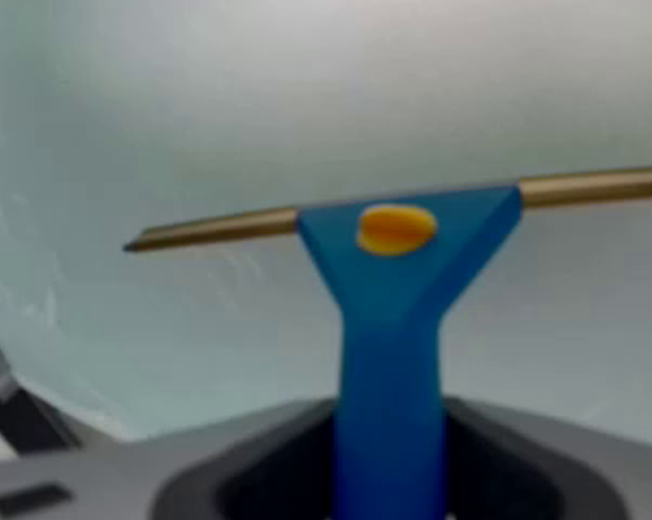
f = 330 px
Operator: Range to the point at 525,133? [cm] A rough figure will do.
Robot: 11 cm
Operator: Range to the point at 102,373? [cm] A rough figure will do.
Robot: 35 cm
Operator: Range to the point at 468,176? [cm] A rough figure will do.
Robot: 13 cm
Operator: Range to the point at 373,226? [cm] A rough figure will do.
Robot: 11 cm
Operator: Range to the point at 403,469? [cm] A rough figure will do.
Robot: 8 cm
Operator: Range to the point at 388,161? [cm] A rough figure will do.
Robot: 14 cm
